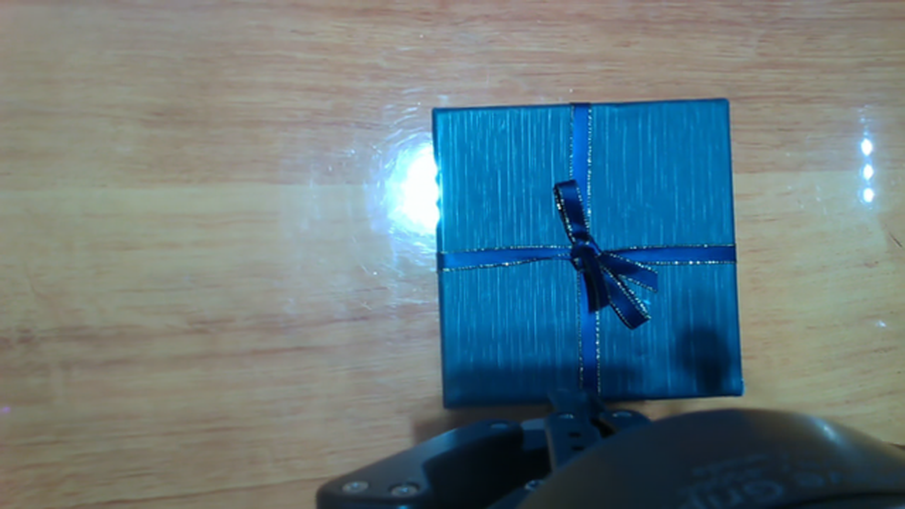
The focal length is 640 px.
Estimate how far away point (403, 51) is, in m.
0.396
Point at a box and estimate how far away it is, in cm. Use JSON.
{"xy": [586, 185], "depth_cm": 31.9}
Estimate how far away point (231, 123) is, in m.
0.391
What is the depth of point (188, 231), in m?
0.389
